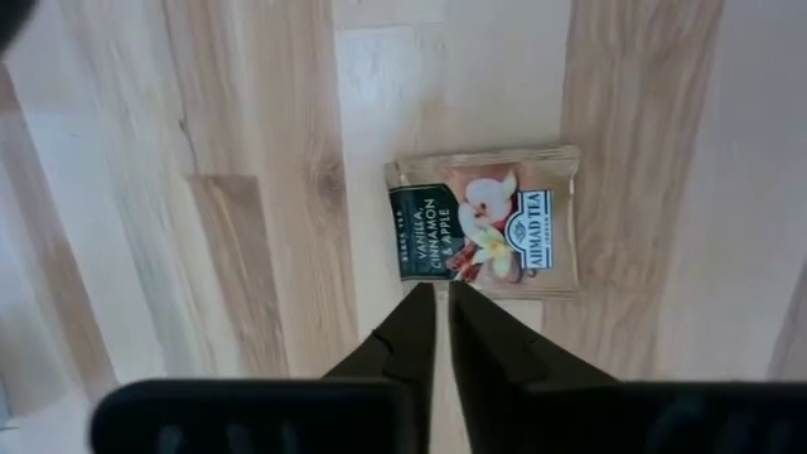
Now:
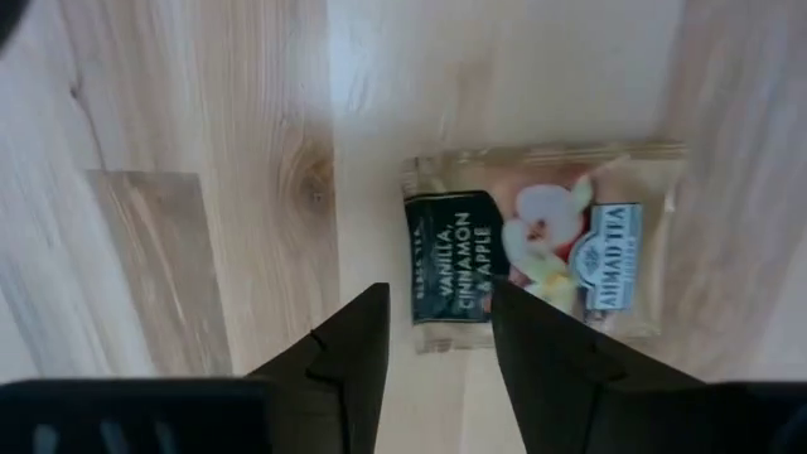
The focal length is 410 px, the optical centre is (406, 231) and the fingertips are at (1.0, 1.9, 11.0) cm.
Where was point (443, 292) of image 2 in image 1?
[420, 256]
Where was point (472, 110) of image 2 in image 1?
[432, 128]
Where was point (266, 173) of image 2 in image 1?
[301, 173]
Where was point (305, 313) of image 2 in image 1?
[329, 271]
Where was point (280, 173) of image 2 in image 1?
[309, 173]
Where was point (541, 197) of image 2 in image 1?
[482, 187]
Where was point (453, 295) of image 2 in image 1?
[427, 258]
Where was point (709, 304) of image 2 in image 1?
[618, 267]
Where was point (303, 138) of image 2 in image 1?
[323, 149]
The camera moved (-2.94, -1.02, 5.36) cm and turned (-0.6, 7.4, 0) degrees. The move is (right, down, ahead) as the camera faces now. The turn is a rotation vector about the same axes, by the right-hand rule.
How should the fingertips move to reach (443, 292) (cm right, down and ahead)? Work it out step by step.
Same point in image 1: (420, 256)
Lens distortion: small
Corrected for the turn = (420, 256) rotated by (0.6, -7.4, 0) degrees = (367, 252)
Shift in x = 367 - 443 = -76 px
Pixels from centre = 367 - 406 = -39 px
Depth = (focal length * move right - pixels from centre * move ahead) / shift = (410 * (-2.94) - (-39) * 5.36) / (-76) = (-1205.4 - (-209.04)) / (-76) = -996.36 / (-76) = 13.1 cm
Right of the camera = (x - centre x) * depth / focal length = (443 - 406) * 13.1 / 410 = 1.2 cm
Down from the camera = (y - centre y) * depth / focal length = (292 - 231) * 13.1 / 410 = 1.9 cm
Offset = (right, down, depth) - fingertips = (1.2, 1.9, 13.1) - (1.0, 1.9, 11.0) = (0.2, 0.0, 2.1) cm
Is that point where the fingertips would close? no
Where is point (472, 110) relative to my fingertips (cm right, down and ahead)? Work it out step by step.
Same point in image 1: (432, 128)
Lens distortion: small
Corrected for the turn = (432, 128) rotated by (0.6, -7.4, 0) degrees = (379, 123)
Shift in x = 379 - 472 = -93 px
Pixels from centre = 379 - 406 = -27 px
Depth = (focal length * move right - pixels from centre * move ahead) / shift = (410 * (-2.94) - (-27) * 5.36) / (-93) = (-1205.4 - (-144.72)) / (-93) = -1060.68 / (-93) = 11.4 cm
Right of the camera = (x - centre x) * depth / focal length = (472 - 406) * 11.4 / 410 = 1.8 cm
Down from the camera = (y - centre y) * depth / focal length = (110 - 231) * 11.4 / 410 = -3.4 cm
Offset = (right, down, depth) - fingertips = (1.8, -3.4, 11.4) - (1.0, 1.9, 11.0) = (0.8, -5.3, 0.4) cm
Is that point where the fingertips would close? no
